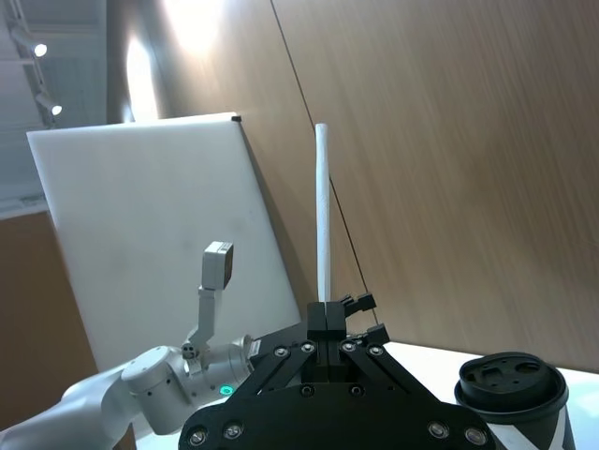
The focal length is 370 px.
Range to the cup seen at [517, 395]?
0.289 metres
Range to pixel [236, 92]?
1.094 metres
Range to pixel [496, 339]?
0.562 metres
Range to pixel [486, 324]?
0.571 metres
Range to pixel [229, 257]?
0.391 metres
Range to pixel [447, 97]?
0.520 metres
